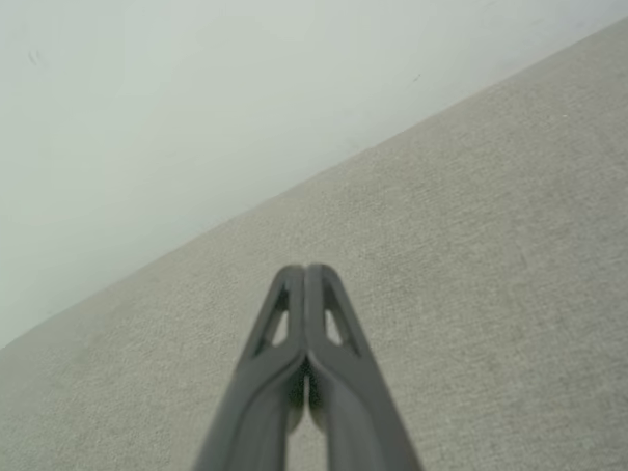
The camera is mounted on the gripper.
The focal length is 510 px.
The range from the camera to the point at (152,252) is 81.7 cm.
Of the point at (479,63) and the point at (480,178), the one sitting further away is the point at (479,63).
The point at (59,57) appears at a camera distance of 63.2 cm.
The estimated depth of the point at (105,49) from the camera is 62.3 cm.
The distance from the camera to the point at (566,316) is 23.1 cm.
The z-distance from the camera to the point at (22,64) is 64.3 cm.
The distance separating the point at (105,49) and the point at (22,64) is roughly 11.9 cm.
